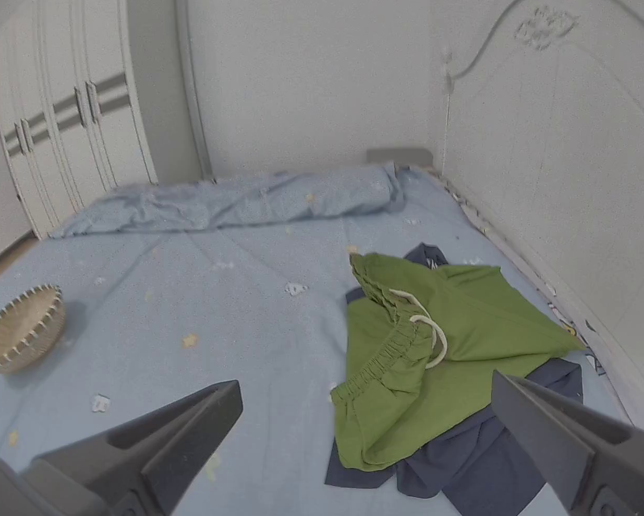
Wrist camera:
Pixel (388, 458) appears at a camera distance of 25.7cm.
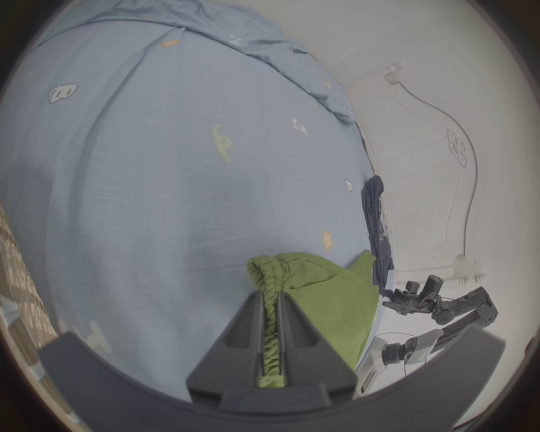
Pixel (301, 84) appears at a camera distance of 36.3cm.
